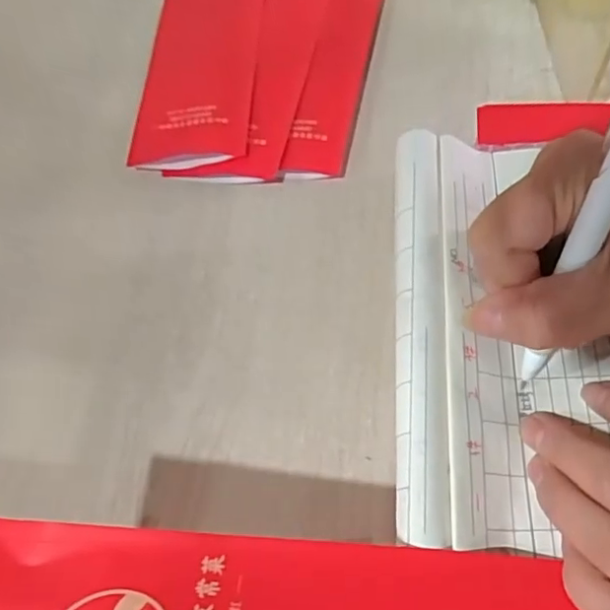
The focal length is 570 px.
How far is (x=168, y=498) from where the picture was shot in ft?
0.92

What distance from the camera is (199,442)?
29.2 centimetres

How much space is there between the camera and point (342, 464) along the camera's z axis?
273 millimetres

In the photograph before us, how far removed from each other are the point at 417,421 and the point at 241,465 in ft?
0.35

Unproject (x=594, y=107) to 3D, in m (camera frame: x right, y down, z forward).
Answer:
(0.157, -0.106, 0.305)

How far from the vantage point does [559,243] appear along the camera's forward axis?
7.61 inches

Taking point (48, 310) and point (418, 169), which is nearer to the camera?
point (418, 169)

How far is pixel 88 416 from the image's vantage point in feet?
1.02

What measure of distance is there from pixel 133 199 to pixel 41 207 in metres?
0.05

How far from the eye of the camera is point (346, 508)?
261 millimetres

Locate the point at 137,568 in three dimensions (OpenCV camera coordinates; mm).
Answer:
(-54, 86, 188)

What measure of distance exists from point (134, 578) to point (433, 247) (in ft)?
0.56

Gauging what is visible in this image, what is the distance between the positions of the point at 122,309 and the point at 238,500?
0.13 meters

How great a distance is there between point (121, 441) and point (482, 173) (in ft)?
0.73

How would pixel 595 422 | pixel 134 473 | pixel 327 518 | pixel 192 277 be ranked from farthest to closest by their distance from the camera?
pixel 192 277 → pixel 134 473 → pixel 327 518 → pixel 595 422

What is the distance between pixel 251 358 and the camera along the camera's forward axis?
1.027 ft

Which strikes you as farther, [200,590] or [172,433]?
[172,433]

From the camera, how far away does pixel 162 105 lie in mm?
405

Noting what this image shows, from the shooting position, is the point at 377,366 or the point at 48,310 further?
the point at 48,310

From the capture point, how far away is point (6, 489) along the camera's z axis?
0.30m

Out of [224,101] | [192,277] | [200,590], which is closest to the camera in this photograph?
[200,590]

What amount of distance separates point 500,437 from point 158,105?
308 millimetres

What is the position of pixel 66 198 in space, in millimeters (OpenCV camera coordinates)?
(-139, -60, 385)
